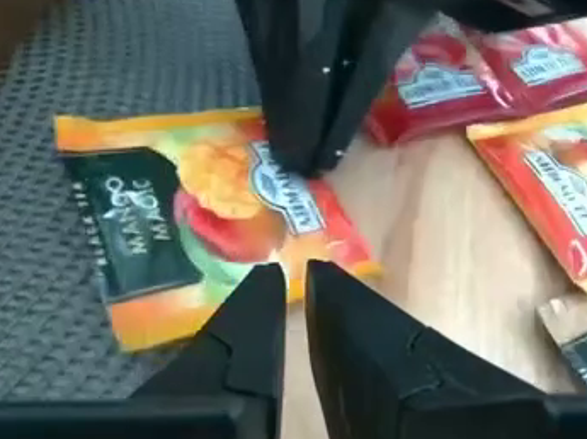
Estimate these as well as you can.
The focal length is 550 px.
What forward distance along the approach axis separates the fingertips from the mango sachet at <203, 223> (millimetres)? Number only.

34

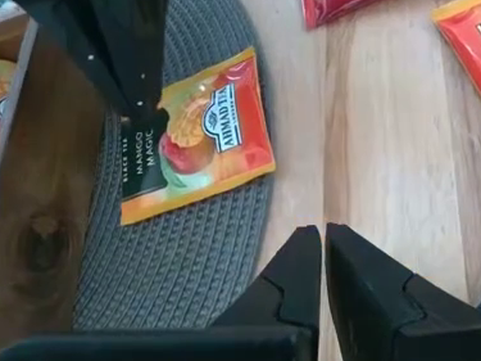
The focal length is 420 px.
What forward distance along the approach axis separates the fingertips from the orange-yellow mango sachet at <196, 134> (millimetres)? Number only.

82

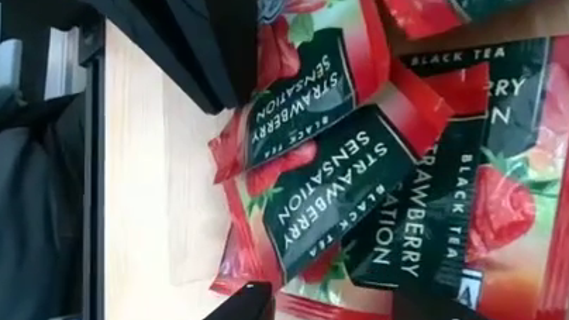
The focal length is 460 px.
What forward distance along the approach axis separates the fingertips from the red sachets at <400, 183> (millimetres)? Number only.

11

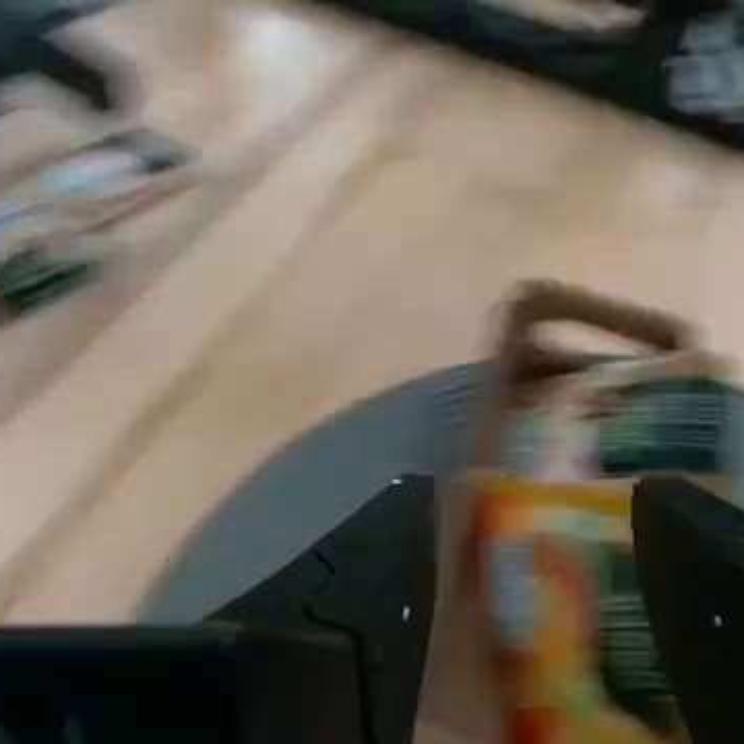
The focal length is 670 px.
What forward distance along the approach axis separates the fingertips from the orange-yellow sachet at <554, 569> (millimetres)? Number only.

68

